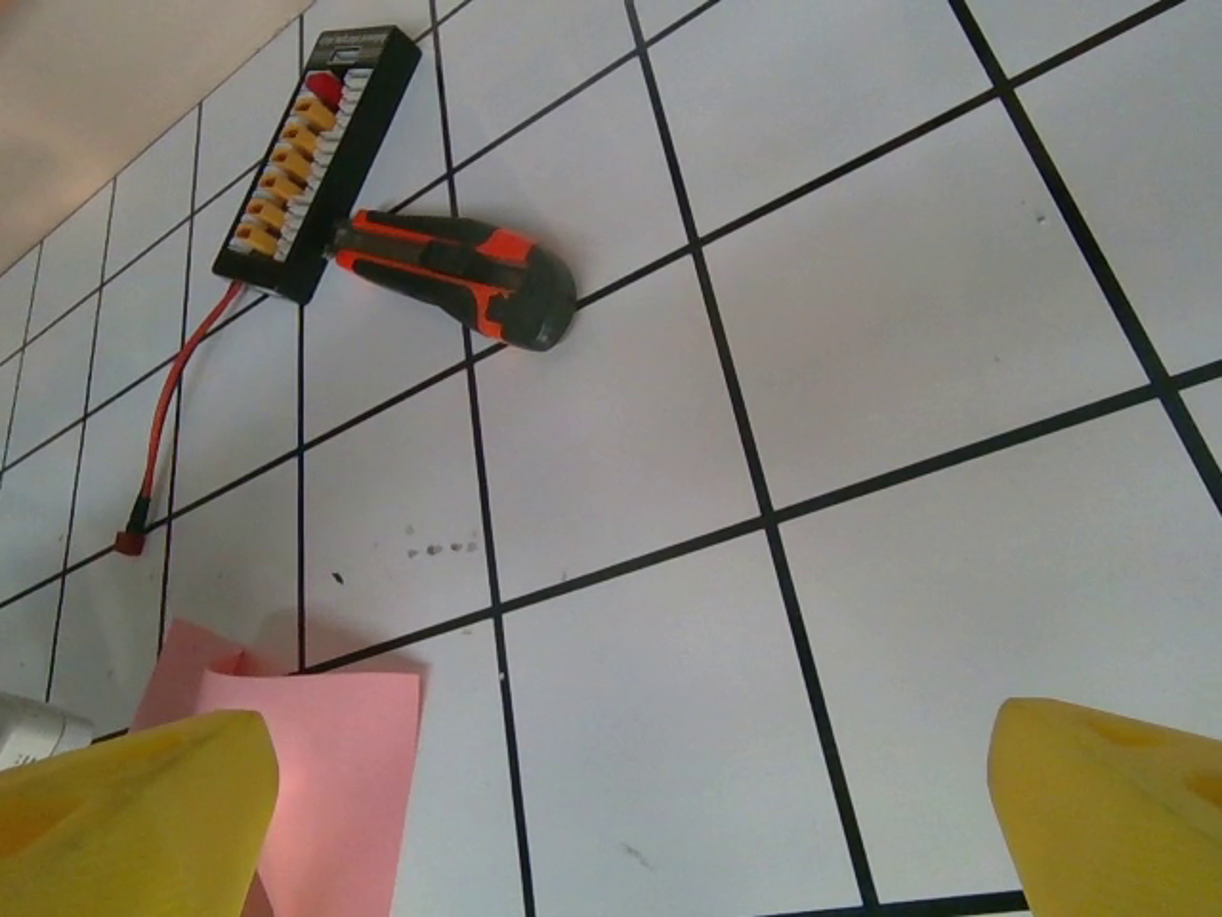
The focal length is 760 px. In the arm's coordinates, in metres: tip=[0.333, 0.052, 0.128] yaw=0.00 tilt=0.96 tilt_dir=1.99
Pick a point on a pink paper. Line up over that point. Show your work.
Pink paper: at (346, 730)
Where the gripper would land: (864, 753)
Gap right in the image ≈ -0.187 m
Gap up in the image ≈ 0.011 m
Image right, in the arm's axes = (cos(yaw), sin(yaw)) = (cos(0.00), sin(0.00)) = (1.000, 0.000)
Image up, in the arm's axes = (-sin(yaw), cos(yaw)) = (0.000, 1.000)
Move = gap right * image right + gap up * image up = -0.187 * (1.000, 0.000) + 0.011 * (0.000, 1.000) = (-0.187, 0.011) m
Goal = tip + move = (0.333, 0.052) + (-0.187, 0.011) = (0.146, 0.063) m
Length of the move = sqrt((-0.187)^2 + 0.011^2) = 0.187 m
Lined up to begin with (within 0.02 m)? 0.187 >= 0.02, so no
